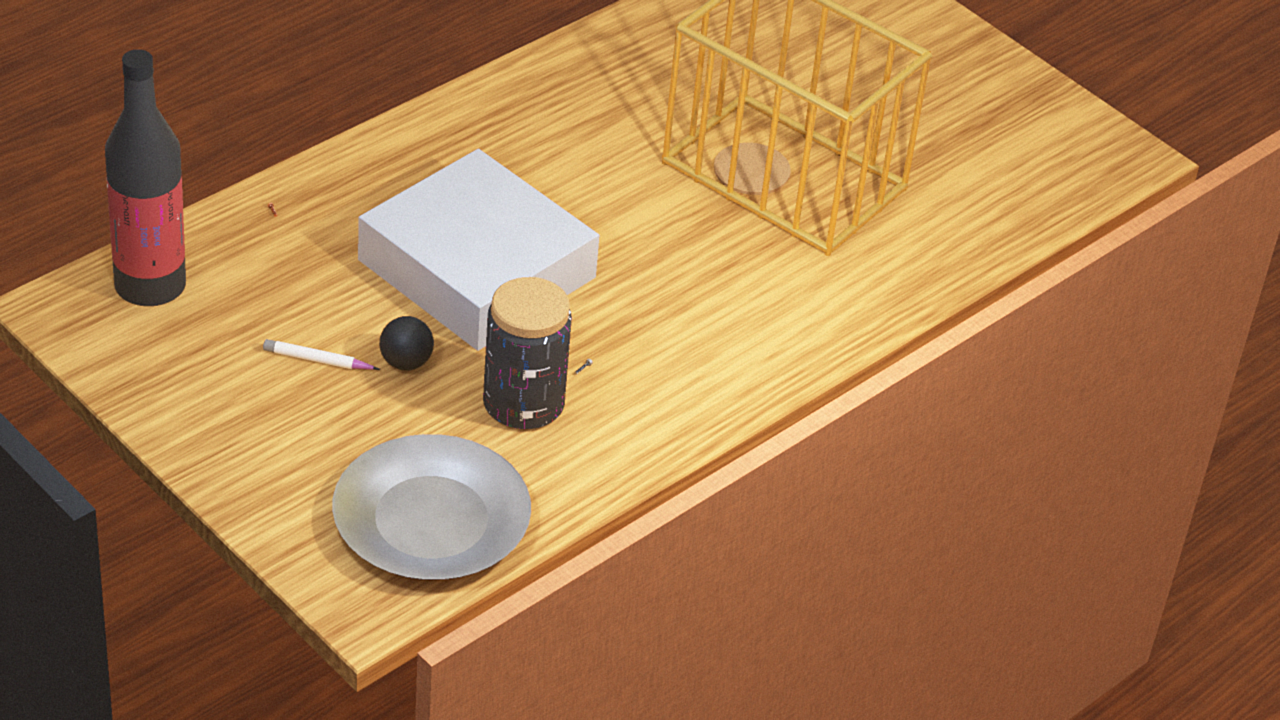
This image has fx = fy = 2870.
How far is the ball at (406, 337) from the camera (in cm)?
297.6
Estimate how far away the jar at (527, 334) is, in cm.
302.2
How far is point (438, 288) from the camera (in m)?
3.016
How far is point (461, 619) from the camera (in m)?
2.769
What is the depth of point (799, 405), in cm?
299.8
